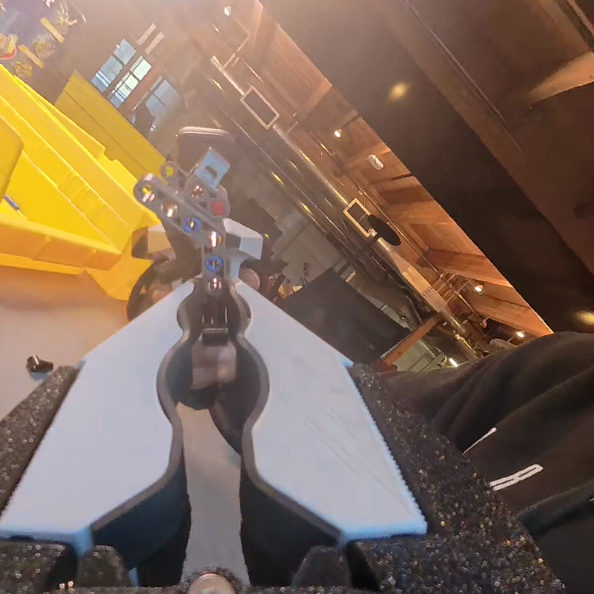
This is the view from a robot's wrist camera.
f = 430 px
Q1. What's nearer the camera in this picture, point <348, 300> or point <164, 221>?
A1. point <164, 221>

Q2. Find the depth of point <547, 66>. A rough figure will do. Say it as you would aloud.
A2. three hundred sixty-seven centimetres

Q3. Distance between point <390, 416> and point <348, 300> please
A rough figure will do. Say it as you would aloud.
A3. one hundred fifty-two centimetres

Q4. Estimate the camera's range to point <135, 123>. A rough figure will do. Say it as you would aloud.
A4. four hundred eighty-two centimetres

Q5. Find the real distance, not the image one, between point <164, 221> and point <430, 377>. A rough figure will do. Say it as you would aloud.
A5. forty-one centimetres

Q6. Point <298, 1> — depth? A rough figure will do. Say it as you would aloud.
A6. three hundred seventy-eight centimetres

